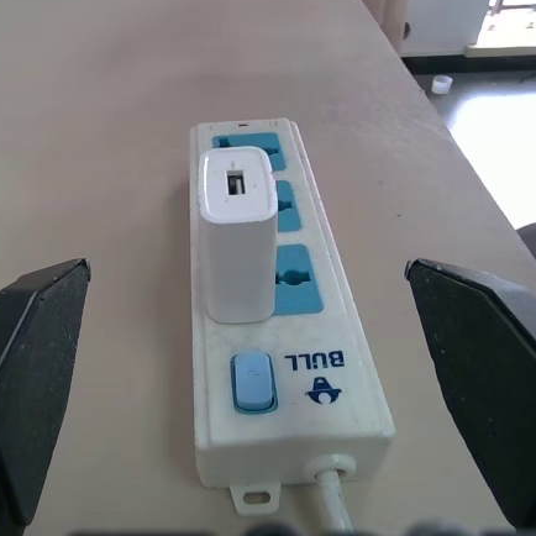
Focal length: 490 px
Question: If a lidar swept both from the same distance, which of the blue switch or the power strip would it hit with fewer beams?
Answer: the blue switch

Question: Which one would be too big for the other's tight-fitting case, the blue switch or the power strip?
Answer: the power strip

